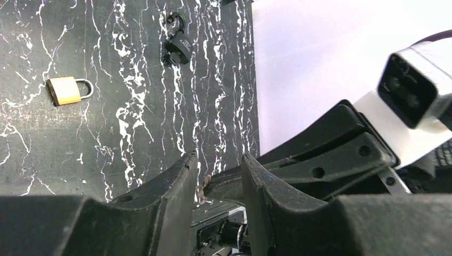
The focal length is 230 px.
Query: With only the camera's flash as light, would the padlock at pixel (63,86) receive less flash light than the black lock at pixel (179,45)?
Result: no
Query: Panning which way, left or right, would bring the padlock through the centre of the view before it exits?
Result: left
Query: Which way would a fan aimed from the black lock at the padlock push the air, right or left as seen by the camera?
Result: left
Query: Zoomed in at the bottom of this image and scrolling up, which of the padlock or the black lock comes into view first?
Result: the padlock
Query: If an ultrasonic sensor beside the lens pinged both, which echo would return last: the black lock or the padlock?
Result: the black lock
